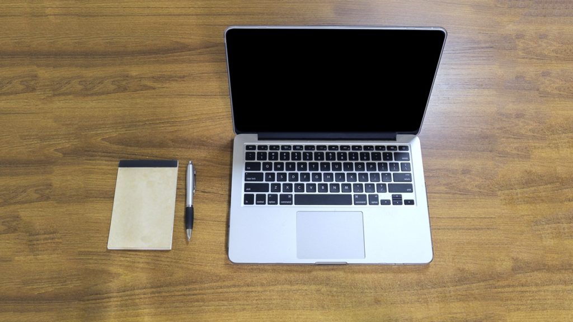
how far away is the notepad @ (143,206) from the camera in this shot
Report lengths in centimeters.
91.6cm
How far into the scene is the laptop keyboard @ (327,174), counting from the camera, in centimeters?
92.9cm
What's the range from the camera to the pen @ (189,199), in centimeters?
91.4cm
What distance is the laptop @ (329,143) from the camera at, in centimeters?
95.5cm
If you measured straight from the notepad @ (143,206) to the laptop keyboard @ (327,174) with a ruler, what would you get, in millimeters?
300mm
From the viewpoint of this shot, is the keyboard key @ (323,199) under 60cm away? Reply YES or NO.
NO
